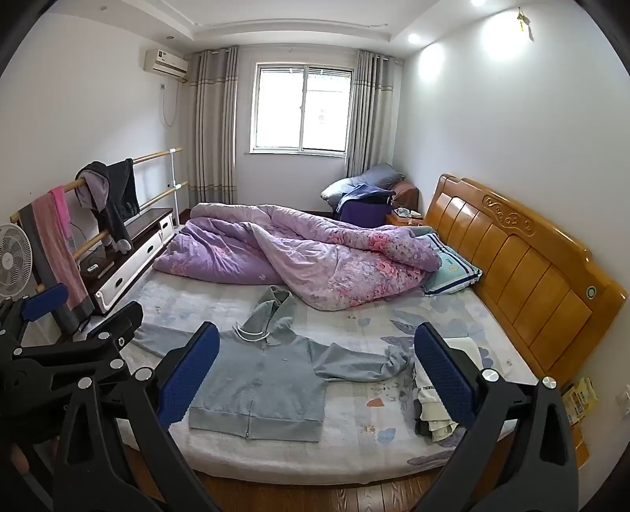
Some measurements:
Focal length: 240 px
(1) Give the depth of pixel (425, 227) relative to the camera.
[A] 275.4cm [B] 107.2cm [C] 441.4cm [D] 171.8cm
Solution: D
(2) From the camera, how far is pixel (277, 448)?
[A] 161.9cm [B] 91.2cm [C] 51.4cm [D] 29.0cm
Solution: C
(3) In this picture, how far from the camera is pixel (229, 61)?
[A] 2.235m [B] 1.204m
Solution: A
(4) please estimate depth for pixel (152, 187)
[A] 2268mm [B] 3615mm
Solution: A
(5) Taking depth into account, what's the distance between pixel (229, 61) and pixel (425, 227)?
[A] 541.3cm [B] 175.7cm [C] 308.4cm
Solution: C
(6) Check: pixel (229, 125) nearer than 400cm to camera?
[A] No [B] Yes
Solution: B
